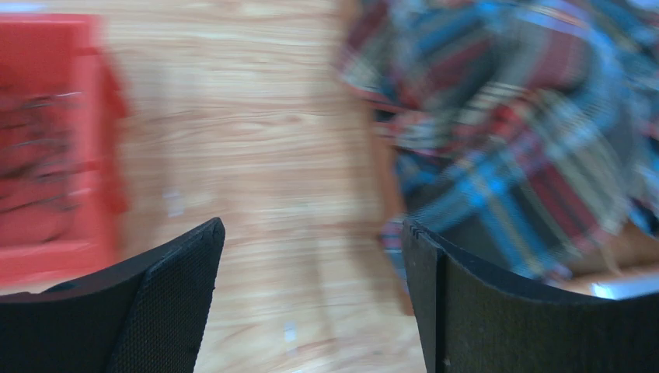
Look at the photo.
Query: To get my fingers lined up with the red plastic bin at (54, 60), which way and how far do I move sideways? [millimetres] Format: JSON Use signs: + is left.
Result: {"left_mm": 205}
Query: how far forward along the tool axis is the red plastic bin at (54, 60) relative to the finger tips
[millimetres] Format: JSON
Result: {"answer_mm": 156}
